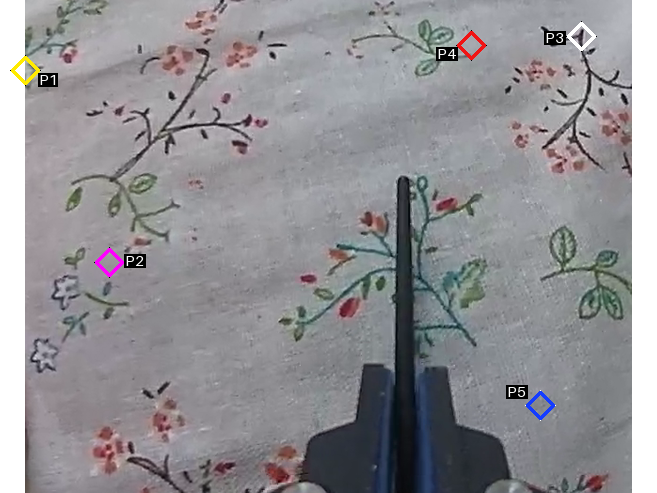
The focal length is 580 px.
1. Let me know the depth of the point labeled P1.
about 16.9 cm
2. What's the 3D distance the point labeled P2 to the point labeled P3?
about 15.5 cm
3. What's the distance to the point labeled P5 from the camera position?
about 12.4 cm
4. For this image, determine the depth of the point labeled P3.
about 16.2 cm
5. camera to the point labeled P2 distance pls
about 14.6 cm
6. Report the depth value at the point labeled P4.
about 16.1 cm
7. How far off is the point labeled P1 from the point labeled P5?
about 18.4 cm
